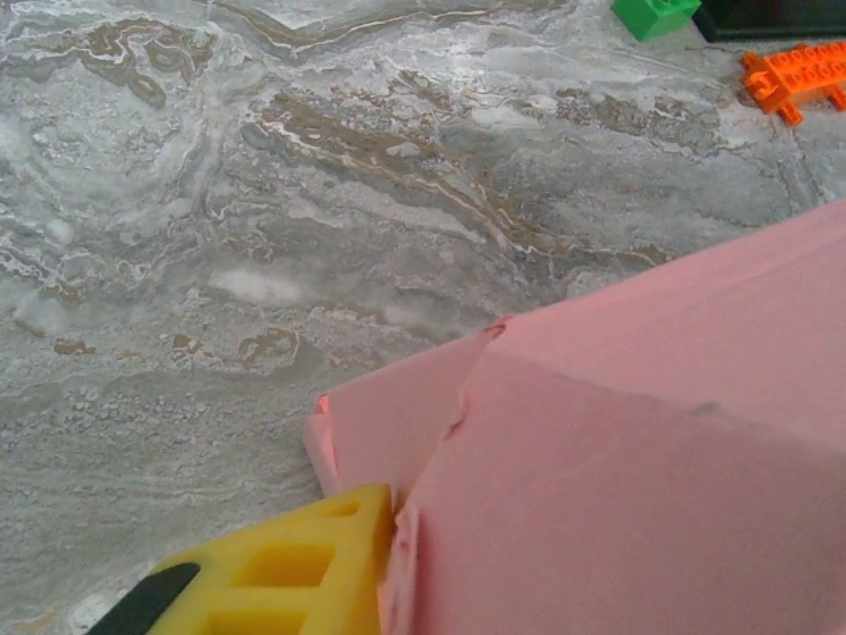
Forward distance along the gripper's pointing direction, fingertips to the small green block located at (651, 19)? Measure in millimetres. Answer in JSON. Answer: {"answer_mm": 305}
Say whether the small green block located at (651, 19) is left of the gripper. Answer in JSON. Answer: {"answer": false}
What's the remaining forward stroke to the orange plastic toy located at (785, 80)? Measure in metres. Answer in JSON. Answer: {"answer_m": 0.30}
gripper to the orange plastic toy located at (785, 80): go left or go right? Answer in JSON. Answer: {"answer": "right"}
